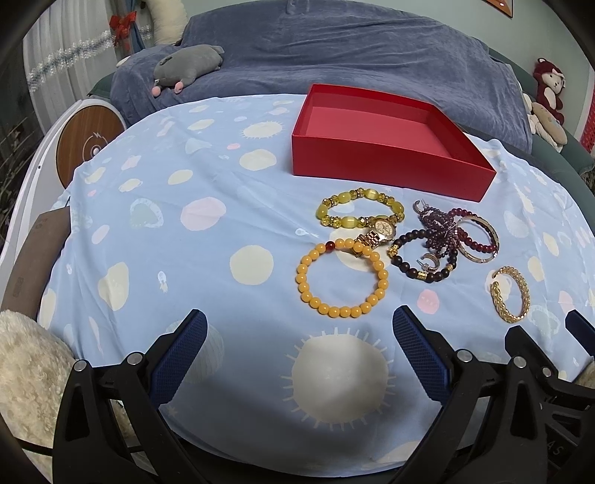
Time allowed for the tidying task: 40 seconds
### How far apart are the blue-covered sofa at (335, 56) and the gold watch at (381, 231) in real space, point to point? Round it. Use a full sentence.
A string stretched from the blue-covered sofa at (335, 56) to the gold watch at (381, 231) would measure 48 inches.

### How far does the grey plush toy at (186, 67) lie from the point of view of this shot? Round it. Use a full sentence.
From the lens, the grey plush toy at (186, 67) is about 30 inches away.

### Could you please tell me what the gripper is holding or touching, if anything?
The gripper does not appear to be holding anything; its jaws are open and empty.

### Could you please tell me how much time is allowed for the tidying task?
40 seconds

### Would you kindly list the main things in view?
In view are a red open box, several bracelets, a gold watch, a spotted light blue cloth, a covered sofa and some plush toys.

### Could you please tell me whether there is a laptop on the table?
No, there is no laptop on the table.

